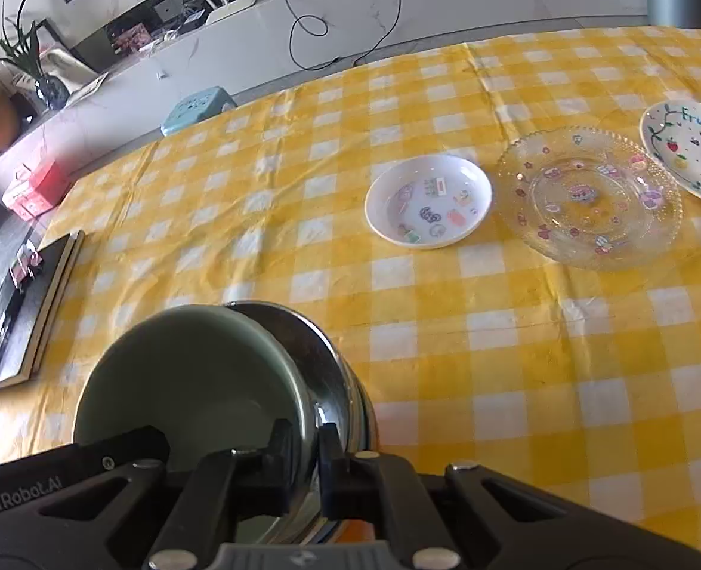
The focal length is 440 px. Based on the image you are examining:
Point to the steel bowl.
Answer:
(340, 365)

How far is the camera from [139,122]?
1.579 m

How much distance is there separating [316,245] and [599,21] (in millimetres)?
1535

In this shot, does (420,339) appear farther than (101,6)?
No

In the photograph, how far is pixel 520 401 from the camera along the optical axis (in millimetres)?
232

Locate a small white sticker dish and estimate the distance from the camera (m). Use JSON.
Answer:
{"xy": [428, 200], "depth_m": 0.337}

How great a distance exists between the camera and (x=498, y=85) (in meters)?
0.411

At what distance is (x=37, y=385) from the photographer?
1.214ft

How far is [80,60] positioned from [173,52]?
0.562 meters

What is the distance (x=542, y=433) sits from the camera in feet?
0.714

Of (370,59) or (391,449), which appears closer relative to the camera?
(391,449)

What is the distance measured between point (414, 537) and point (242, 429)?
4.59 inches

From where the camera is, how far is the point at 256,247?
37.4 cm

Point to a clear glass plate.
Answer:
[589,196]

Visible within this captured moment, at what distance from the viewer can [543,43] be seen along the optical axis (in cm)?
44.0

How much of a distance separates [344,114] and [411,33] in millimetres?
1145

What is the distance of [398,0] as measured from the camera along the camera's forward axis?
1254mm

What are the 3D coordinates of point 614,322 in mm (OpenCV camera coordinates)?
(162, 19, 239)

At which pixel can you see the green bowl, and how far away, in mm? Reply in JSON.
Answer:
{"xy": [193, 372], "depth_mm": 159}

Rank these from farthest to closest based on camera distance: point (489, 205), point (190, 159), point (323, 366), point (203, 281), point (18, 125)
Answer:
point (18, 125)
point (190, 159)
point (203, 281)
point (489, 205)
point (323, 366)

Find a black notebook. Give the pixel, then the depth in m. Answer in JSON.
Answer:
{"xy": [27, 305], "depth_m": 0.424}

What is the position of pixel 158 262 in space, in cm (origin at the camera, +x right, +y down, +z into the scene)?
(-18.6, -2.5, 40.8)
